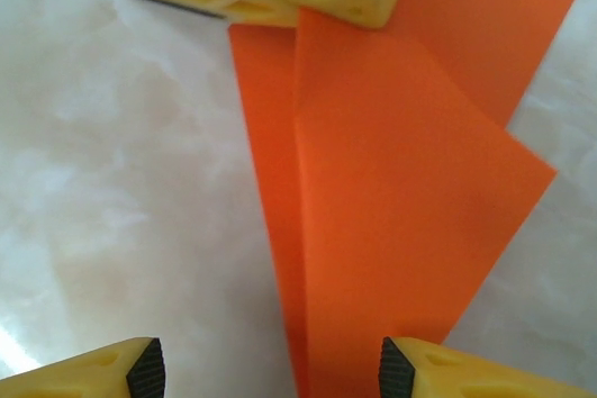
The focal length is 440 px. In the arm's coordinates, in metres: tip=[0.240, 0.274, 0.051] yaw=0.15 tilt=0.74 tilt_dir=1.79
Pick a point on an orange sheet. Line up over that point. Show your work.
Orange sheet: at (349, 98)
Spot straight below the gripper: (279, 349)
Error right in the image ≈ 0.018 m
Error up in the image ≈ 0.057 m
Image right, in the arm's axes = (cos(yaw), sin(yaw)) = (cos(0.15), sin(0.15)) = (0.989, 0.149)
Image up, in the arm's axes = (-sin(yaw), cos(yaw)) = (-0.149, 0.989)
Move = error right * image right + error up * image up = 0.018 * (0.989, 0.149) + 0.057 * (-0.149, 0.989) = (0.009, 0.059) m
Target = tip + move = (0.240, 0.274) + (0.009, 0.059) = (0.249, 0.333) m
Length of the move = sqrt(0.009^2 + 0.059^2) = 0.060 m
Lined up before the move (within 0.02 m)? 0.060 >= 0.02, so no
